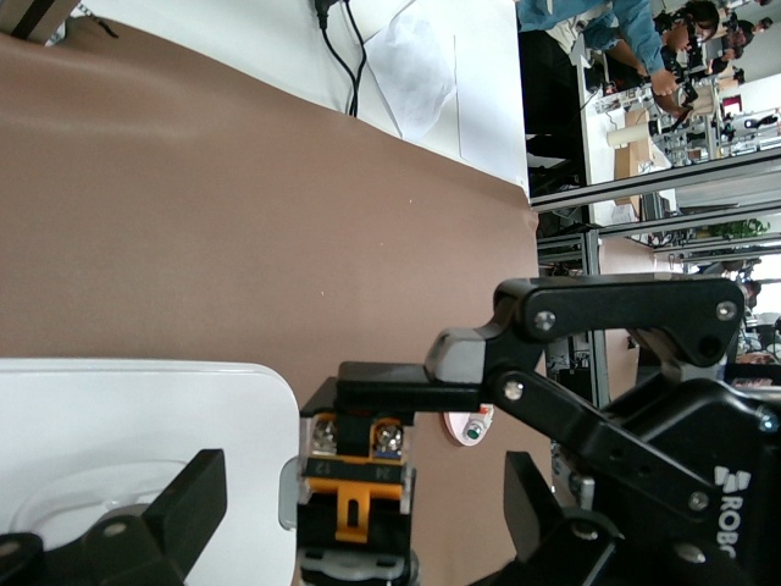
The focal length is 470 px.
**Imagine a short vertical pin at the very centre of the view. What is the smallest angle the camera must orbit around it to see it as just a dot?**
52°

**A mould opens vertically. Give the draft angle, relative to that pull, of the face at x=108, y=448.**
88°

